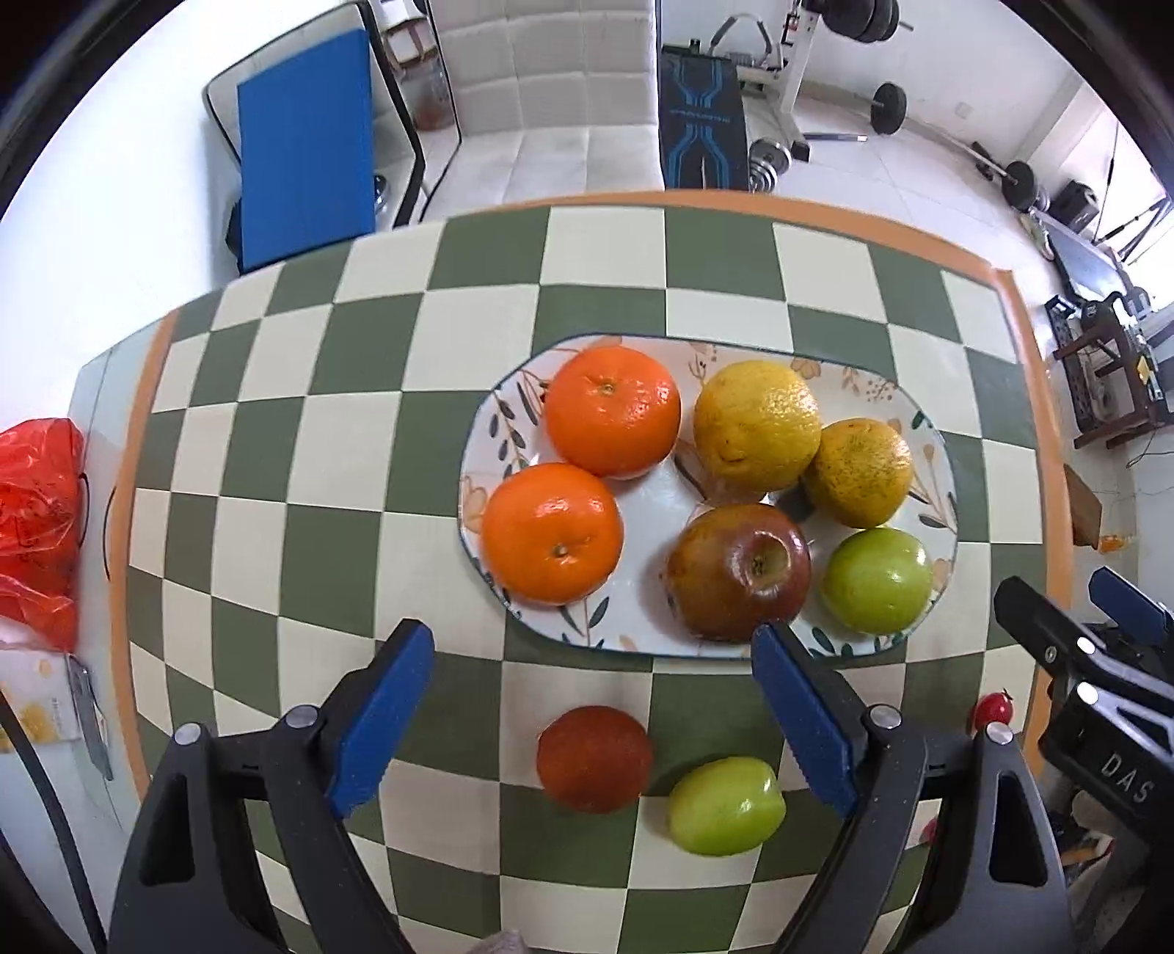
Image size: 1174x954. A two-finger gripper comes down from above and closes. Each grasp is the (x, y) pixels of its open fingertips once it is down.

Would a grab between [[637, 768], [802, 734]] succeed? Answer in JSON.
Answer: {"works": false, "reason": "slips"}

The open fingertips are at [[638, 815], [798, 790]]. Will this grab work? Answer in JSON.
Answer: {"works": true}

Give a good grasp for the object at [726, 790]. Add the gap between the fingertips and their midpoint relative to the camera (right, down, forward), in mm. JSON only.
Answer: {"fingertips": [[648, 829], [788, 764]], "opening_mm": 83, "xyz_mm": [69, 160, 192]}

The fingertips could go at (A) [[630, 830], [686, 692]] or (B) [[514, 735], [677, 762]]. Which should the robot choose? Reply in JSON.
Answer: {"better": "B", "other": "slips"}

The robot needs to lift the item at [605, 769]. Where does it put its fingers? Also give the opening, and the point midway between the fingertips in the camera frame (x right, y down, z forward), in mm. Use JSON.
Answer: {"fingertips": [[522, 741], [670, 757]], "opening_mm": 75, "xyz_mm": [3, 127, 201]}

